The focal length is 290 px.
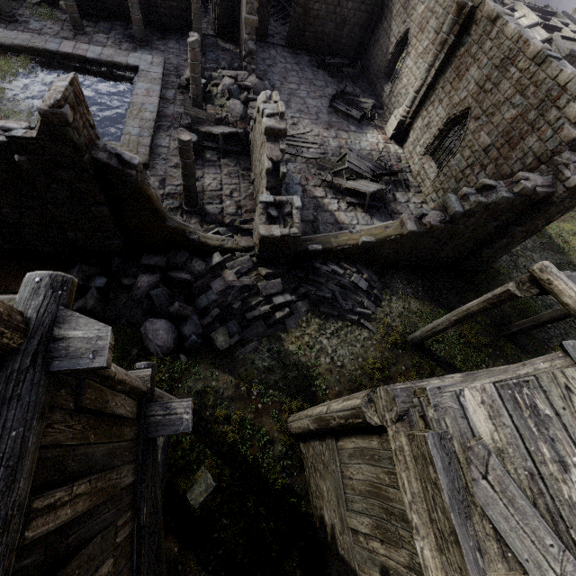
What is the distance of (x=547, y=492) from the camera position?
3066 mm

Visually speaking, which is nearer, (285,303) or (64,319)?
(64,319)

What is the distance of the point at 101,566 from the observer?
2.57 meters

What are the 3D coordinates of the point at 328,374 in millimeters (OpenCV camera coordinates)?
(1370, 2905, 9633)

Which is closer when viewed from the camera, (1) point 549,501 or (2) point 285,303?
(1) point 549,501

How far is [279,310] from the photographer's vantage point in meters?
10.2

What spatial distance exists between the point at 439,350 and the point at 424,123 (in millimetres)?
12750

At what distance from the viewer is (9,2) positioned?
17547 millimetres

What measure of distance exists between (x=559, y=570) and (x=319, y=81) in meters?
24.7

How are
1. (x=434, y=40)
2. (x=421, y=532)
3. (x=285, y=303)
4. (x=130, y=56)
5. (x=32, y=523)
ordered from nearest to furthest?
(x=32, y=523) < (x=421, y=532) < (x=285, y=303) < (x=434, y=40) < (x=130, y=56)

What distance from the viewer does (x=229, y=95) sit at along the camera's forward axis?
16469 mm

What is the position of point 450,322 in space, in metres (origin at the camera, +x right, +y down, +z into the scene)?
(5.06, 1.08, 8.98)

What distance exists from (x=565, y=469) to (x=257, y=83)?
20.4 m

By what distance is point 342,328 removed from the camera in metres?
10.8

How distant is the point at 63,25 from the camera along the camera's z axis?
17500 millimetres

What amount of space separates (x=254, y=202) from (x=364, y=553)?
12171mm

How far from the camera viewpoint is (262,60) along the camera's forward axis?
20.1 metres

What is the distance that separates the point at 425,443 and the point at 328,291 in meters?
7.72

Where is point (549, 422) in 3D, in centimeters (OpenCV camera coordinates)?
(300, 154, 330)

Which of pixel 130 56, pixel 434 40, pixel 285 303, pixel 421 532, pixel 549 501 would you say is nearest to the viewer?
pixel 549 501

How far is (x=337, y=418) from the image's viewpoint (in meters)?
5.29

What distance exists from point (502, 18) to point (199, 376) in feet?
58.6

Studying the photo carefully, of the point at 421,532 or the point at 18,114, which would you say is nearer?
the point at 421,532
